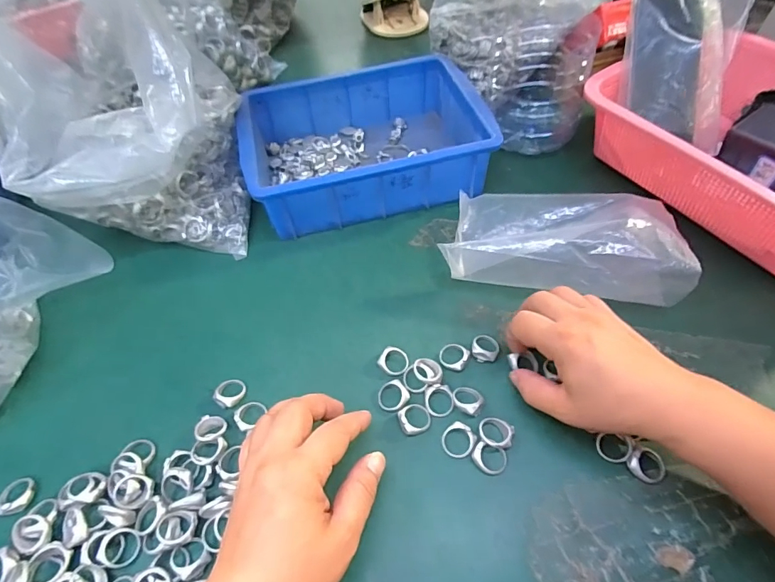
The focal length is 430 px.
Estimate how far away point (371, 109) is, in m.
0.43
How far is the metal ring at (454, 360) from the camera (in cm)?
34.7
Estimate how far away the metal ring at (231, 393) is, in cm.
34.0
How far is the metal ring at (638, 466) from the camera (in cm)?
29.2
